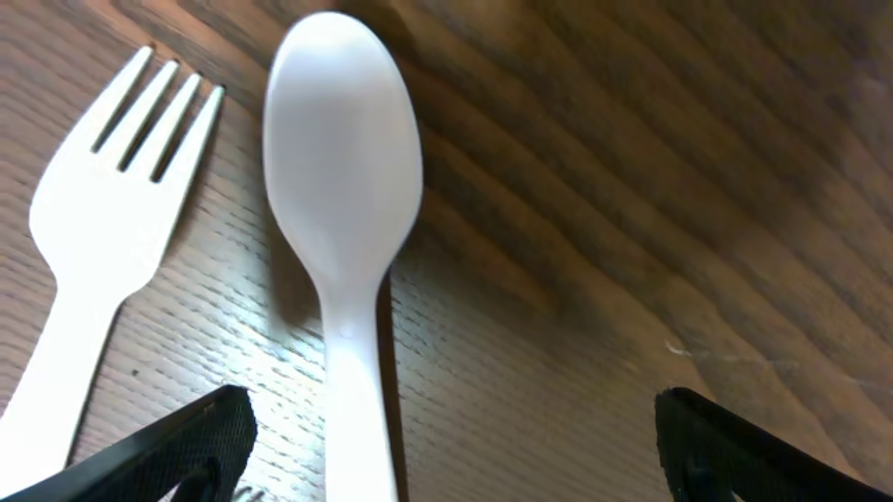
- Viewing this photo the right way up, on which side of the white spoon at x=342, y=151 does the fork at x=103, y=209 appear: left or right?
= left
- If the arm reached for the image centre instead of the fork at x=103, y=209, which way would it be off from the fork at x=103, y=209, right or left?
= right
